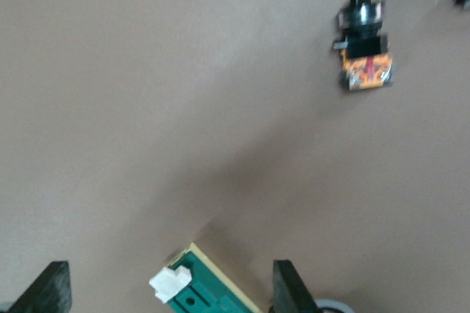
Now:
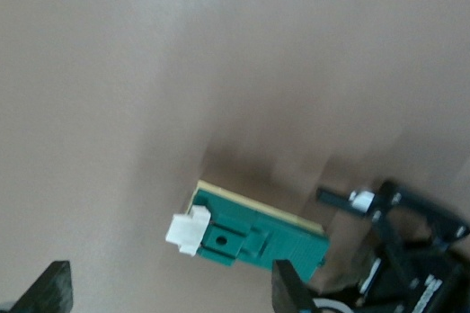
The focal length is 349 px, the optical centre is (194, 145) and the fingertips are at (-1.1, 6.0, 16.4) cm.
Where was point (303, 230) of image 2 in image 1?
out of view
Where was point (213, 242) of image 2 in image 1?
[183, 299]
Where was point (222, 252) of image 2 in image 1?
[186, 310]
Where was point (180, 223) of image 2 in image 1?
[165, 275]
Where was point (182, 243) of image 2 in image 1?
[159, 290]
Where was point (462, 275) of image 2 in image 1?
out of view
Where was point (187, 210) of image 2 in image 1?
[172, 263]
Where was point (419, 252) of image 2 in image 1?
out of view
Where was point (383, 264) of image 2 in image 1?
out of view
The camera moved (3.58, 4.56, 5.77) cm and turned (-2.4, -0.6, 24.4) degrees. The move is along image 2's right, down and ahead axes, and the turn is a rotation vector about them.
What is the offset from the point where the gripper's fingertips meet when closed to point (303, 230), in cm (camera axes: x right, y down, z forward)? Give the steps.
In image 1: out of view, so can't triangulate
Depth by eye: about 28.9 cm
Right of the camera = (x - centre x) * depth / focal length = (303 - 194) * 28.9 / 349 = 9.0 cm
Down from the camera = (y - centre y) * depth / focal length = (230 - 145) * 28.9 / 349 = 7.0 cm
From the fingertips = (right, down, depth) - fingertips = (9.0, 7.0, 28.9) - (-1.1, 6.0, 16.4) = (10.1, 1.0, 12.5) cm
Between the fingers? no
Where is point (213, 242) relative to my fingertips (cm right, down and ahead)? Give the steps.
In image 1: (183, 299)
Lens distortion: small
With the camera's turn undone = (183, 299) rotated by (2.4, 0.6, -24.4) degrees = (247, 273)
Disparity in x = 247 - 213 = 34 px
Pixels from centre = 247 - 194 = 53 px
Depth = (focal length * move right - pixels from centre * move ahead) / disparity = (349 * 3.58 - 53 * 5.77) / 34 = (1249.42 - 305.81) / 34 = 943.61 / 34 = 27.8 cm
Right of the camera = (x - centre x) * depth / focal length = (213 - 194) * 27.8 / 349 = 1.5 cm
Down from the camera = (y - centre y) * depth / focal length = (242 - 145) * 27.8 / 349 = 7.7 cm
From the fingertips = (right, down, depth) - fingertips = (1.5, 7.7, 27.8) - (-1.1, 6.0, 16.4) = (2.6, 1.7, 11.4) cm
Between the fingers? no
